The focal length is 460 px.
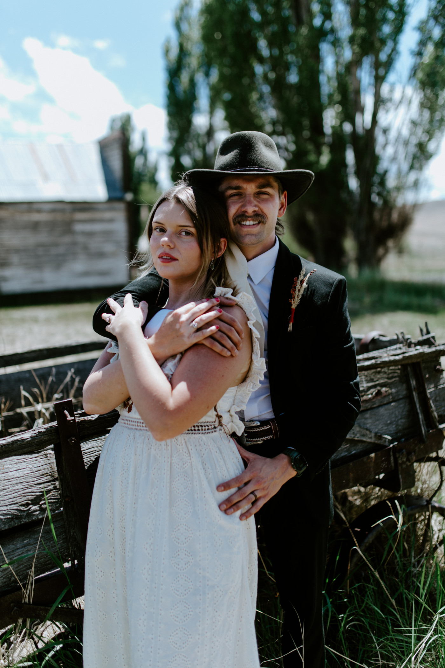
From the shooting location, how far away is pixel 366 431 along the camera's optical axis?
2.43 m

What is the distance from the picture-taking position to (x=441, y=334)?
8.63 metres

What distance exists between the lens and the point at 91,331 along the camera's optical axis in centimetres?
1020

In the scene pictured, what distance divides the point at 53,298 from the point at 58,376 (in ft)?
44.6

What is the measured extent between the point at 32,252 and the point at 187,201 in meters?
15.7

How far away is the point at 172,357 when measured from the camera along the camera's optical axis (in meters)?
1.54

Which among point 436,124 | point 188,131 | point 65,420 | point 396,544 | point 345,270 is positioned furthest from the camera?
point 188,131

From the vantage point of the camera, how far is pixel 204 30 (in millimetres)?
14094

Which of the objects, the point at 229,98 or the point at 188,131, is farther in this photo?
the point at 188,131

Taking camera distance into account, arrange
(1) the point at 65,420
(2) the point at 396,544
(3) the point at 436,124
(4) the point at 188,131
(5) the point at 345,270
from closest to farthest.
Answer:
1. (1) the point at 65,420
2. (2) the point at 396,544
3. (3) the point at 436,124
4. (5) the point at 345,270
5. (4) the point at 188,131

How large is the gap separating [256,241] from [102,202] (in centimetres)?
1578

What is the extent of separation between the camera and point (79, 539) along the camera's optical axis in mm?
1766

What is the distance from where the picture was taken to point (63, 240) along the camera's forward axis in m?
16.2

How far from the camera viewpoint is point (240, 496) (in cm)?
153

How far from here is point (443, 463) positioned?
282cm

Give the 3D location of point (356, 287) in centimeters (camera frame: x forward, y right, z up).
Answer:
(1374, 398, 139)

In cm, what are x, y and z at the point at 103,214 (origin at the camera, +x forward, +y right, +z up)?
(1664, -430, 431)

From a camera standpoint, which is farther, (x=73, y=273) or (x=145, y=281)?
(x=73, y=273)

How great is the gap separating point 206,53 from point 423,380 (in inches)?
611

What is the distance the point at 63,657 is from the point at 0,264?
15591 millimetres

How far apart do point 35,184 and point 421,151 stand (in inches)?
506

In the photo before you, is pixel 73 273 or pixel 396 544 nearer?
pixel 396 544

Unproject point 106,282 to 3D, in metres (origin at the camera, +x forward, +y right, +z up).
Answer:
(16.86, -4.22, 1.89)
